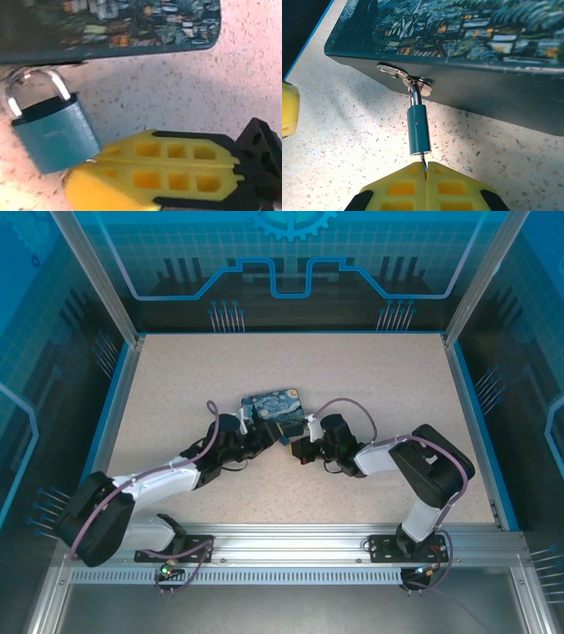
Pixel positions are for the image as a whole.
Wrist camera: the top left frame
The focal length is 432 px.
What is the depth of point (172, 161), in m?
0.173
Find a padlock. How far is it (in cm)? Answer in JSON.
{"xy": [56, 135], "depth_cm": 14.8}
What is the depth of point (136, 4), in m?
0.142
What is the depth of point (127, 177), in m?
0.161
